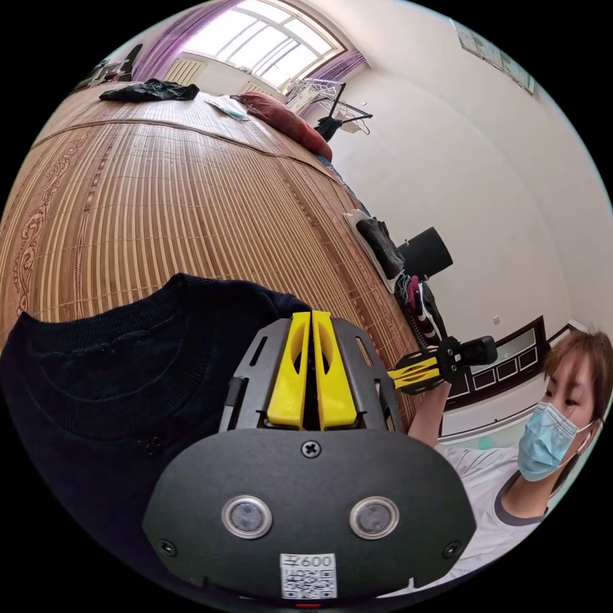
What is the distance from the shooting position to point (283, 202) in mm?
492

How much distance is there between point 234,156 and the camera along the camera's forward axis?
43.1 cm

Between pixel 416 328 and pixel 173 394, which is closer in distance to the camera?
pixel 173 394

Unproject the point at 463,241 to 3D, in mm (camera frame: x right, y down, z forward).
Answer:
(2478, -1111, 2098)

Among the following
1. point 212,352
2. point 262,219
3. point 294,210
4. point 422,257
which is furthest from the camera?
point 422,257

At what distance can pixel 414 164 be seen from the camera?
2088 millimetres

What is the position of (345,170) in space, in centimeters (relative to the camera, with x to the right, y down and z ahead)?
(71.5, -269.4, 279.0)

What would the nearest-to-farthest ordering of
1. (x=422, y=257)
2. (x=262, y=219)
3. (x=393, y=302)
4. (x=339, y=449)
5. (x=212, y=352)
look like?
(x=339, y=449), (x=212, y=352), (x=262, y=219), (x=393, y=302), (x=422, y=257)

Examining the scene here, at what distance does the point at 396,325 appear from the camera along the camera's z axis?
2.016ft

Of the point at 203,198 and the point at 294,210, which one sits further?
the point at 294,210

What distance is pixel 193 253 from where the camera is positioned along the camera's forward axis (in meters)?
0.24

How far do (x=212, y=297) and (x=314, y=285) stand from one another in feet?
0.83

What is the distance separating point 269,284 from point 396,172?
3443 millimetres

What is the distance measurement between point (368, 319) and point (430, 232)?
7.575 ft

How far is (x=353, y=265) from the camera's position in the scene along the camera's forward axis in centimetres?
57.4

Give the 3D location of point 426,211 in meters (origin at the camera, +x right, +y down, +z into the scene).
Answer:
(1.939, -1.622, 2.308)

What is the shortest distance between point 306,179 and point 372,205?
277.0cm

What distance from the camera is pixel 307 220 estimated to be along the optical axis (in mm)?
542

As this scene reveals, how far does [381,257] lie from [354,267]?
23.3 centimetres

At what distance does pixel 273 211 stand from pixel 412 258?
257.9 cm

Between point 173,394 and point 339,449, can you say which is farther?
point 173,394

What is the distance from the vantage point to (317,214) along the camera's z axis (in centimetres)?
58.1

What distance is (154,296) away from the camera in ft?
0.57
